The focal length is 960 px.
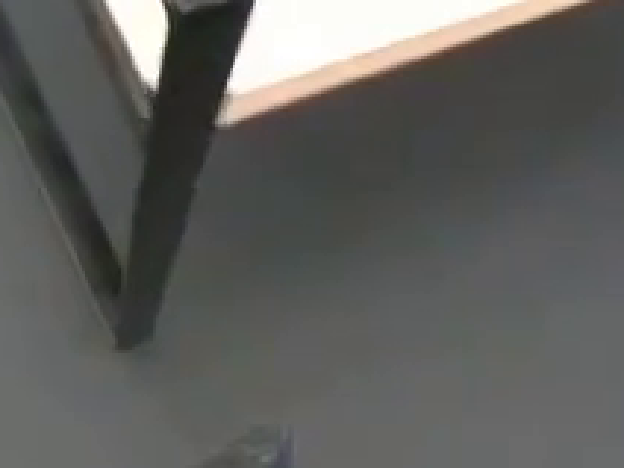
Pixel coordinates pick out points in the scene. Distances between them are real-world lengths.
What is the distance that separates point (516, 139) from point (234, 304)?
107 mm

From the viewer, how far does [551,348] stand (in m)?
0.290

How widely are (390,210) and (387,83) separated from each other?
0.042m

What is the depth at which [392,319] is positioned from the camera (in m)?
0.282

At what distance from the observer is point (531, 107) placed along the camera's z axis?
313 millimetres

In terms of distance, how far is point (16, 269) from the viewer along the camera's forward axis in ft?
0.870

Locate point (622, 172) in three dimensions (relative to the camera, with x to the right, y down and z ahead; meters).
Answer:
(0.105, -0.021, 0.313)

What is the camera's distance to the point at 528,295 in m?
0.293

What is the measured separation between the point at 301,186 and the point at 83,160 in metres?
0.062

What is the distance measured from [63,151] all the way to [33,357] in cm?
5.8

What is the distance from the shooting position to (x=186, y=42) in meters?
0.107

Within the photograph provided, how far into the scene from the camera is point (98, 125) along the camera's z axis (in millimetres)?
282

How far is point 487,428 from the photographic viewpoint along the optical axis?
27.8 centimetres

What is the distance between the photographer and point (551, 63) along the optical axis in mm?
319

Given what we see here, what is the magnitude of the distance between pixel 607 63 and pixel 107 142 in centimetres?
16.8

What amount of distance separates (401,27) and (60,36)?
172 millimetres

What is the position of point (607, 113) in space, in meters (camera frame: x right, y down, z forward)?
(0.101, -0.041, 0.318)

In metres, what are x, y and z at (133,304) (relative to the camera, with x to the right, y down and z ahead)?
(-0.039, 0.016, 0.220)
